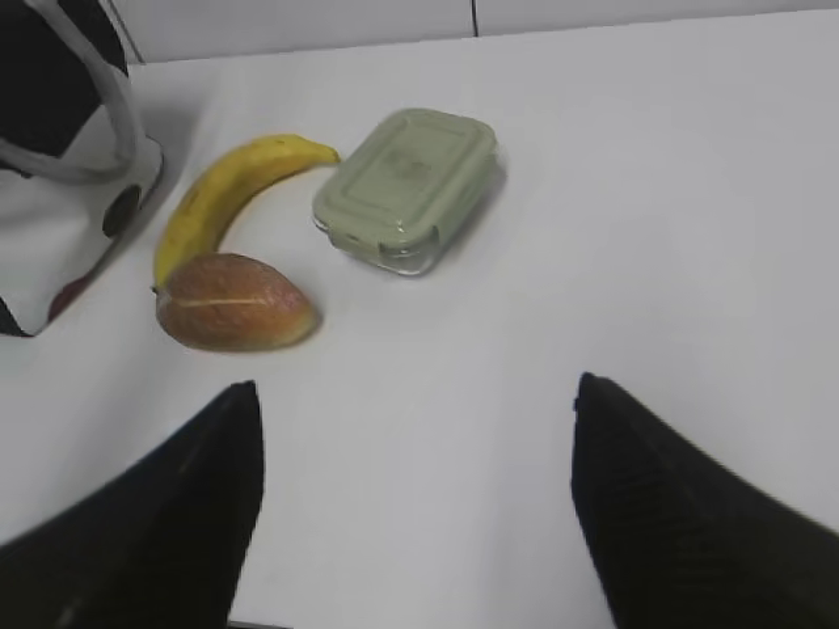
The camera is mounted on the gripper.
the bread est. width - 6.7 cm.
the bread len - 10.6 cm.
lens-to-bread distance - 42.5 cm.
